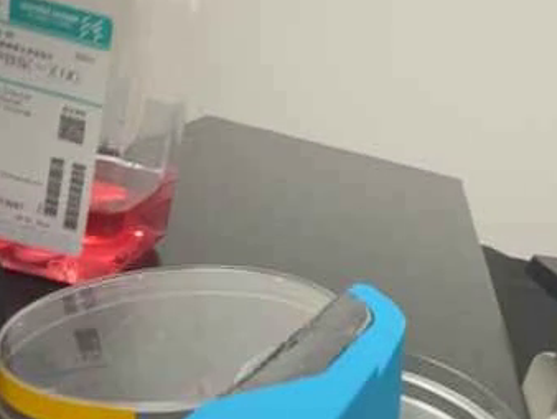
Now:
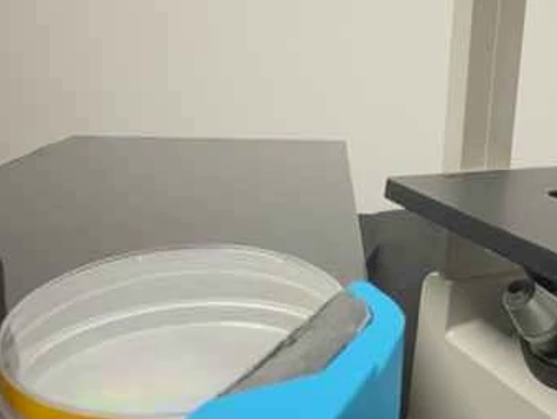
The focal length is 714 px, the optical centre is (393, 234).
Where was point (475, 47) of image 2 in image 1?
out of view
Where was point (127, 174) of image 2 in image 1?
[275, 184]
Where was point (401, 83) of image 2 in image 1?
[510, 128]
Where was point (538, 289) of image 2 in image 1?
out of view
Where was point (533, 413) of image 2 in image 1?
out of view
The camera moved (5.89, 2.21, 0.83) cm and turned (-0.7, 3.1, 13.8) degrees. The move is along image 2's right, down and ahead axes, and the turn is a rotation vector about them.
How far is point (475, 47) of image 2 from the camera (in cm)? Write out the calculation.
Same point in image 1: out of view, so can't triangulate
Depth by eye ≈ 42.4 cm
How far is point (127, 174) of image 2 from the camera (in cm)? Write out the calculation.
Same point in image 1: (275, 184)
Lens distortion: small
Corrected for the turn = (275, 184) rotated by (0.7, -3.1, -13.8) degrees = (225, 209)
Shift in x = 225 - 127 = 98 px
Pixels from centre = 225 - 393 = -168 px
Depth = (focal length * move right - pixels from centre * move ahead) / shift = (714 * 5.89 - (-168) * 0.83) / 98 = (4205.46 - (-139.44)) / 98 = 4344.9 / 98 = 44.3 cm
